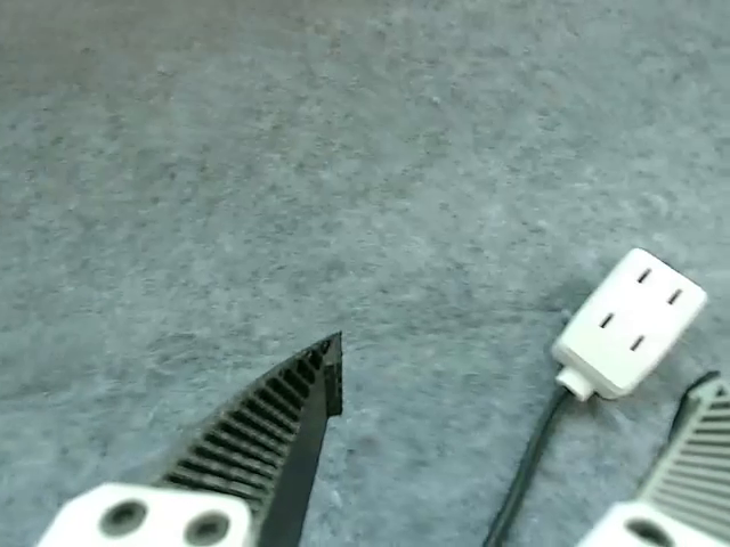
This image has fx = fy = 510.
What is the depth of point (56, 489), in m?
0.195
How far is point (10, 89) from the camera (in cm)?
29.7
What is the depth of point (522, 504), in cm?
17.5
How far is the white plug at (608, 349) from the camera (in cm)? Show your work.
True size: about 5.7 cm
Edges: (574, 392), (672, 270)
Size in the image = sqrt((672 - 574)^2 + (392 - 270)^2) = 156 px
Distance from the camera = focal length * true size / size in the image = 510 * 5.7 / 156 = 18.6 cm
